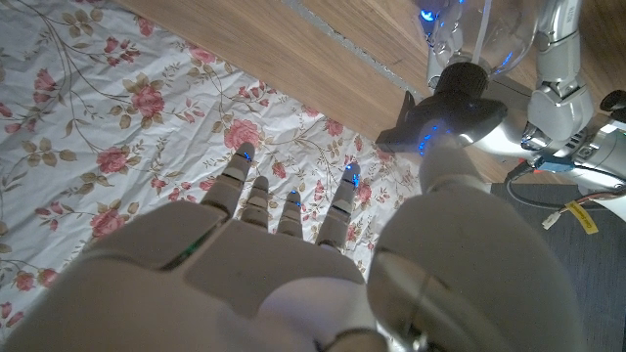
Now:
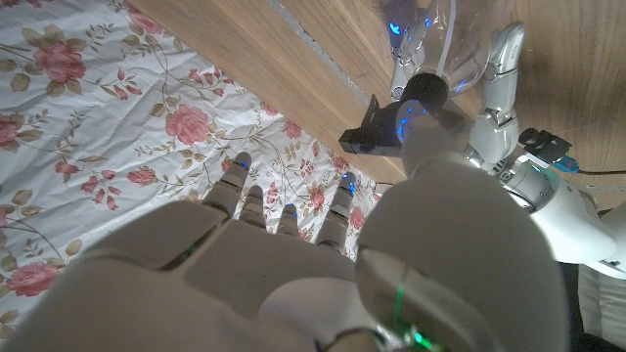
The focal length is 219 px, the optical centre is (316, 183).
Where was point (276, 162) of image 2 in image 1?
[320, 161]
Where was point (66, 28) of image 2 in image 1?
[149, 74]
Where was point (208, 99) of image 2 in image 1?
[256, 110]
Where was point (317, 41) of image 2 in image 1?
[348, 38]
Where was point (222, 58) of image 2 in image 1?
[264, 71]
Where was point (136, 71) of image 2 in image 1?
[199, 97]
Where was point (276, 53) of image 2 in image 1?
[311, 57]
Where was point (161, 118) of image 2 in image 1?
[221, 134]
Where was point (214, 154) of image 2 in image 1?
[265, 159]
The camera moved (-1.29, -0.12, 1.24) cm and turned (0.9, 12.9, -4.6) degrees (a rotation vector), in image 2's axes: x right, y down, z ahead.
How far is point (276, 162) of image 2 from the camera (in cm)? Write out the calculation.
In image 1: (320, 161)
Lens distortion: small
Without the rotation = (320, 161) rotated by (-0.9, -12.9, 4.6) degrees = (272, 162)
Disparity in x = 272 − 276 = -4 px, too small to triangulate
Depth by eye ≈ 59.2 cm
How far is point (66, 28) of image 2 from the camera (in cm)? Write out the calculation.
In image 1: (149, 74)
Lens distortion: small, but non-square pixels can throw off triangulation
Depth by eye ≈ 35.1 cm
